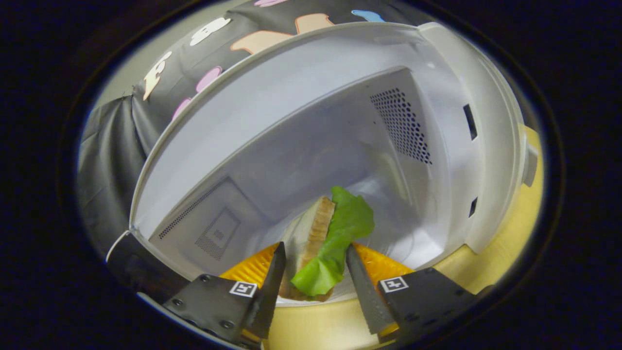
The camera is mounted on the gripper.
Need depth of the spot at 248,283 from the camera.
6.0 centimeters.
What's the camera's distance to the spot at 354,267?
9.2 centimeters.
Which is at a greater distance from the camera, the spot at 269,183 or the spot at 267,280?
The spot at 269,183.
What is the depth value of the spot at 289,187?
33.5 centimeters.
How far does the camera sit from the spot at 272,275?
7.9 centimeters.
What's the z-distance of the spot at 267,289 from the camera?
6.2 centimeters.
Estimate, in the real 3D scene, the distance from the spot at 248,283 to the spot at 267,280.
1.4 centimeters.
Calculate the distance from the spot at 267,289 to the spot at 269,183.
27.0 centimeters.
